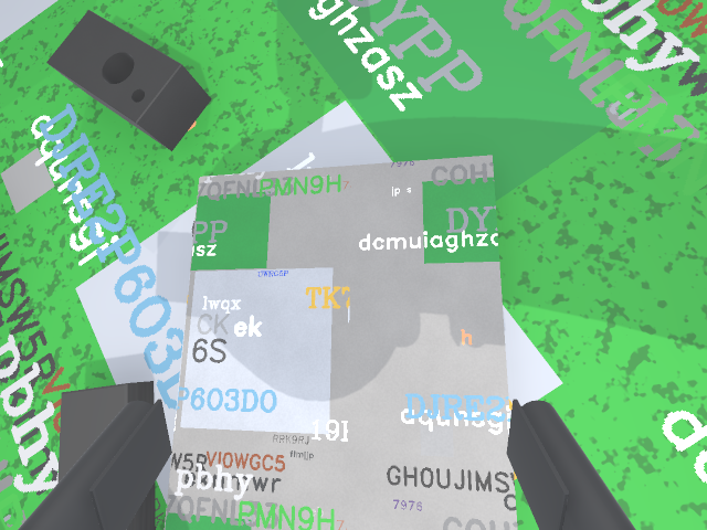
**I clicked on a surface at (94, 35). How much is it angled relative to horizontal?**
0 degrees

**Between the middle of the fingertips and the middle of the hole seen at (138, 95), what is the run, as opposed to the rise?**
17.1 centimetres

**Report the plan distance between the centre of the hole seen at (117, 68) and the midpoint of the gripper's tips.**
19.2 centimetres

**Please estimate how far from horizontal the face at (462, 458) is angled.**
0 degrees

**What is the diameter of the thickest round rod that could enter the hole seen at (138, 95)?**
0.7 centimetres

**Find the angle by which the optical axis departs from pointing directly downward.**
16 degrees

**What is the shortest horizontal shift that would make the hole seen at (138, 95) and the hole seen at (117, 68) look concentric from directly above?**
2.1 centimetres

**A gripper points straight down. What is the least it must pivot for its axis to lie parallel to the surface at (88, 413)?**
90 degrees

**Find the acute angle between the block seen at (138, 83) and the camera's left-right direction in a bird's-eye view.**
36 degrees

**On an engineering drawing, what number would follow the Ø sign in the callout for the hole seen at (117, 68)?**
1.7 centimetres

